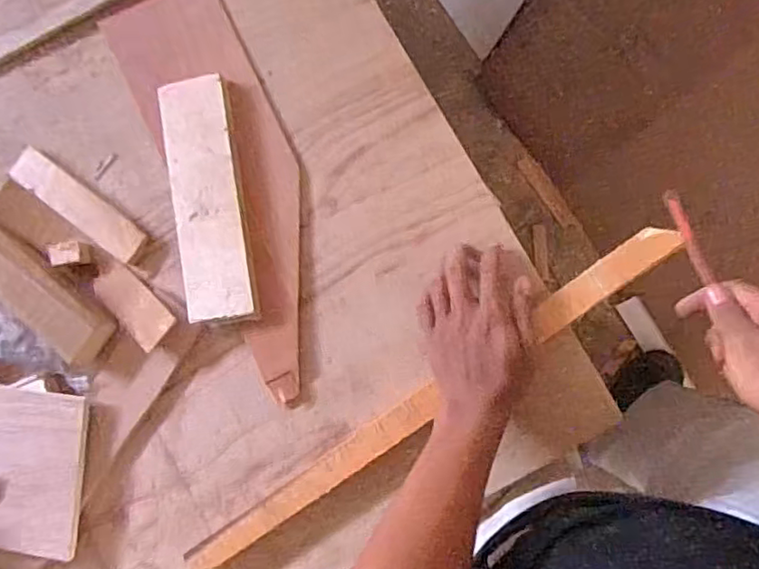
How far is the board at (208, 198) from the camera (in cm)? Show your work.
Opposite edges: (187, 79), (222, 324)
Physical size ≈ 24.9 cm
Size in pixels = √((222 - 187)² + (324 - 79)²) = 247 px
Focal length ≈ 630 px
Distance from the camera = focal length · physical size / size in pixels = 630 · 24.9 / 247 = 63.5 cm
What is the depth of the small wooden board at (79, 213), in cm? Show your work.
Opposite edges: (17, 159), (141, 254)
Physical size ≈ 16.6 cm
Size in pixels = √((141 - 17)² + (254 - 159)²) = 156 px
Distance from the camera = focal length · physical size / size in pixels = 630 · 16.6 / 156 = 67.0 cm
